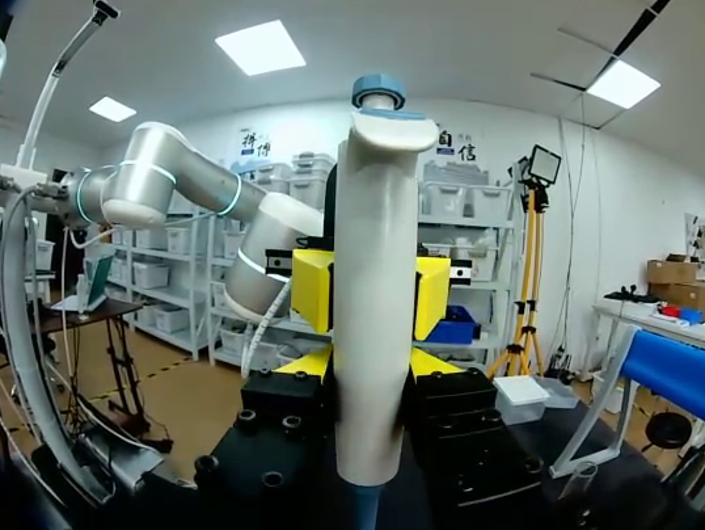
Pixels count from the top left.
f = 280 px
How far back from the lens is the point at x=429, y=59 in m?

1.7 m

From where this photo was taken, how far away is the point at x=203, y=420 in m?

1.4 m

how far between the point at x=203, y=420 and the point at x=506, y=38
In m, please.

3.2 m

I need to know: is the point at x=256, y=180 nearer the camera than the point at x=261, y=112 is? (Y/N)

Y

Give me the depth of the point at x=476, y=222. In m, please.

1.7 m

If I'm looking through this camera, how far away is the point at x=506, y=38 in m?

1.2 m

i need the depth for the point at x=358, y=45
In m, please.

1.6 m

